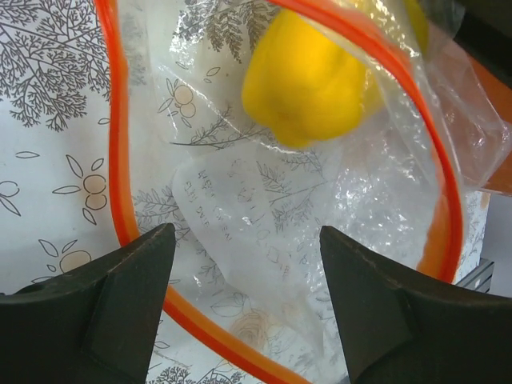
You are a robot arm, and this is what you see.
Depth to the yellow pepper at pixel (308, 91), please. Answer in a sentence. From the viewpoint of this photo, the yellow pepper at pixel (308, 91) is 14.3 centimeters away.
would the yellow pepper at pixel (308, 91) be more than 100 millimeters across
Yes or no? No.
